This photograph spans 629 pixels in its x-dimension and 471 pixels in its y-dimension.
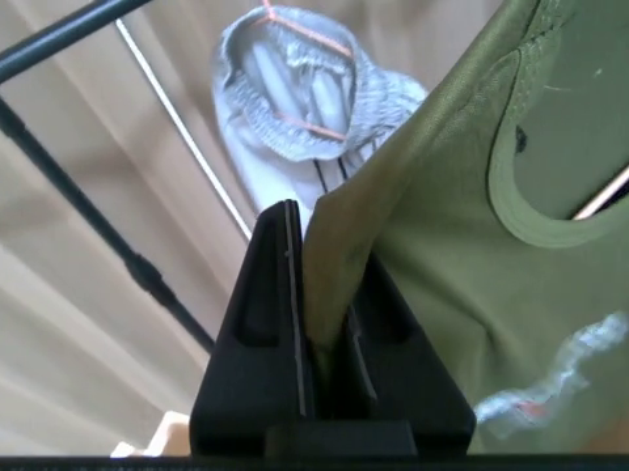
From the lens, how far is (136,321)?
3.371 ft

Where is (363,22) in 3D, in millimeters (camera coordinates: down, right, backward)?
(-375, 84, -763)

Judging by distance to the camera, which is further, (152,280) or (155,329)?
(155,329)

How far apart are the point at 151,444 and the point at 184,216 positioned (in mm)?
885

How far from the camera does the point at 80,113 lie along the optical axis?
0.68 meters

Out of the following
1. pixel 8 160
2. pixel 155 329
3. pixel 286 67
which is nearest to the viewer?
pixel 286 67

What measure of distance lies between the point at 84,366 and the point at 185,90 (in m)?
0.78

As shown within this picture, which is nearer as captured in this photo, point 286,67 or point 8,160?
point 286,67

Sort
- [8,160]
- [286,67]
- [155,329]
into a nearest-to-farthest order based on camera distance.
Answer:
[286,67] < [8,160] < [155,329]

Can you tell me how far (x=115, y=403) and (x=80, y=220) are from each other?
65.7 centimetres

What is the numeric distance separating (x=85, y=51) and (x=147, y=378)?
89.4 centimetres

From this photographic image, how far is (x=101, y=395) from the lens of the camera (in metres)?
1.15

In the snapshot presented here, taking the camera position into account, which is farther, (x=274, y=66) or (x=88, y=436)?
(x=88, y=436)

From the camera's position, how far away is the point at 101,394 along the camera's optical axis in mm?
1142

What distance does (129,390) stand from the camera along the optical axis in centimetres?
117.7

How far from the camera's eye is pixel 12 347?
929 millimetres

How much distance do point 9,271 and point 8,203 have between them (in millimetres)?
168

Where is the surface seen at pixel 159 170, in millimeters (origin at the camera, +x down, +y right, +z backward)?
(-125, -303, -802)

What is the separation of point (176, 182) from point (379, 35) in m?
0.47

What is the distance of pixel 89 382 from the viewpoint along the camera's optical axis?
1.09 meters

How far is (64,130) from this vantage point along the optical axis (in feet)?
2.25

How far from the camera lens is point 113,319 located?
997 mm

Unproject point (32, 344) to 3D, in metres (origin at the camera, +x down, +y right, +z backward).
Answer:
(0.261, -0.671, -0.945)
